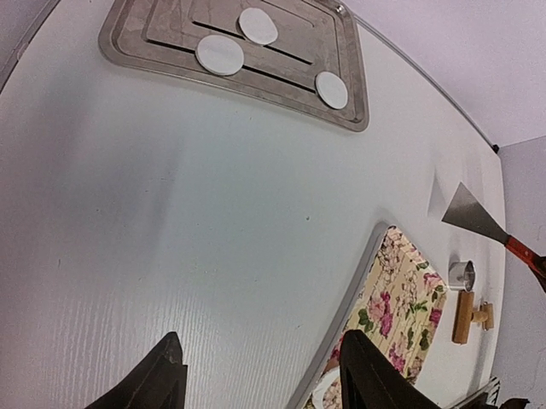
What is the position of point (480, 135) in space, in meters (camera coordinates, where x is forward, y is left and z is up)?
(0.717, -0.665, 0.200)

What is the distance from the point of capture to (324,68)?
0.370 metres

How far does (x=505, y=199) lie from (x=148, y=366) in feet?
3.365

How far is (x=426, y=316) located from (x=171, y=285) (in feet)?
1.321

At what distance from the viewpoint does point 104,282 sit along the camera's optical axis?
0.210 m

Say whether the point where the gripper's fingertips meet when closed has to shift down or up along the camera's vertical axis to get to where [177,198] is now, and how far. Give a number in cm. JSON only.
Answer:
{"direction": "up", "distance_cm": 5.3}

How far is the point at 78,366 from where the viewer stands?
0.184 metres

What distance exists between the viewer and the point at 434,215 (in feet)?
1.484

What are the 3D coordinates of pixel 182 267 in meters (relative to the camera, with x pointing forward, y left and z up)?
(0.245, 0.073, -0.060)

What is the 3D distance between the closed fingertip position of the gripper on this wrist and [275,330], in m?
0.201

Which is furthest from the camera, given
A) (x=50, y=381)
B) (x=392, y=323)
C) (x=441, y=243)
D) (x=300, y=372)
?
(x=441, y=243)

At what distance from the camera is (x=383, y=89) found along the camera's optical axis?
1.421ft

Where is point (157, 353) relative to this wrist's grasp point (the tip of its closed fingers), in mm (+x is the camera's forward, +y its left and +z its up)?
(-20, 33, 6)

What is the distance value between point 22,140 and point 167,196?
0.148 meters

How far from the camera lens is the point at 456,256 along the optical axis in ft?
1.571

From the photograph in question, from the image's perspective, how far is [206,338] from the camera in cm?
24.4

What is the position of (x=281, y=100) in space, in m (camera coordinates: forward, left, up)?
(0.319, -0.018, 0.114)

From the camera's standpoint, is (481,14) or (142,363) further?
(481,14)

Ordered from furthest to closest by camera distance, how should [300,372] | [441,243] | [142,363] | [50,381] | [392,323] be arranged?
[441,243] → [392,323] → [300,372] → [50,381] → [142,363]

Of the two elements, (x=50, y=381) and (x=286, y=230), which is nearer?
(x=50, y=381)

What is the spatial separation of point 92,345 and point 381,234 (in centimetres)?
34.8

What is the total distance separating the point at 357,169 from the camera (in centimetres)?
36.8

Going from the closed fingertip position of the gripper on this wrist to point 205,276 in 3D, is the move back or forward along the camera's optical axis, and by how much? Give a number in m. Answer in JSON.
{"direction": "forward", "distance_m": 0.160}

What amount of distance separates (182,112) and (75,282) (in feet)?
0.605

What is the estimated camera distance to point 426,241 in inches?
16.88

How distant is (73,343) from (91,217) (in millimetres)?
111

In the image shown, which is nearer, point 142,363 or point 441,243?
point 142,363
